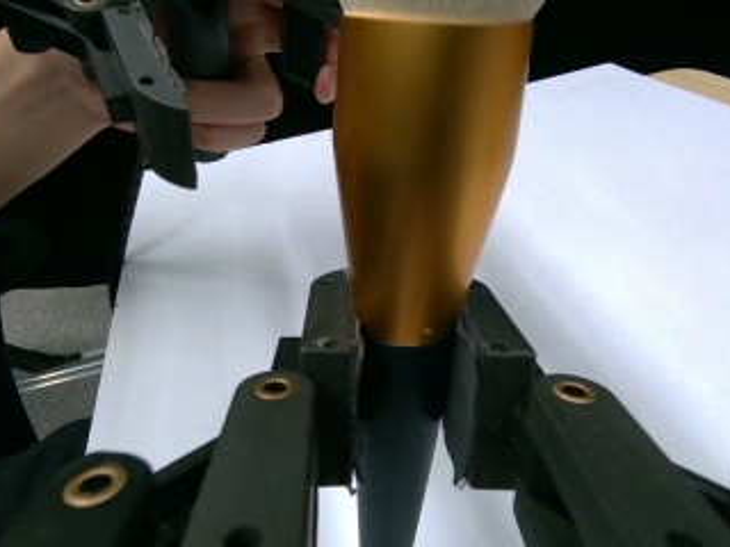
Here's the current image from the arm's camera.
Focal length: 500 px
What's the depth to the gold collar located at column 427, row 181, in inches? Roughly 2.3in.
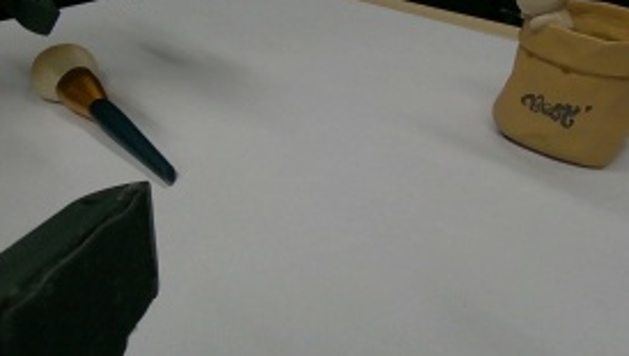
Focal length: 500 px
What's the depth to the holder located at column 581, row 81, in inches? Roughly 10.0in.
